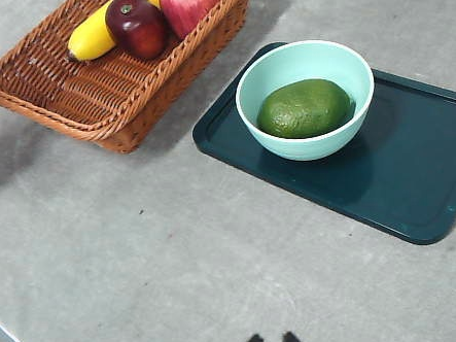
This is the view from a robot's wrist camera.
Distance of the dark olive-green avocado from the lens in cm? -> around 39.9 cm
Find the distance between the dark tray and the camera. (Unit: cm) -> around 42.1 cm
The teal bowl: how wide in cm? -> around 11.7 cm
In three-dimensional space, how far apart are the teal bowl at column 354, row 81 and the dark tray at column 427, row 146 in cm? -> around 8.8 cm
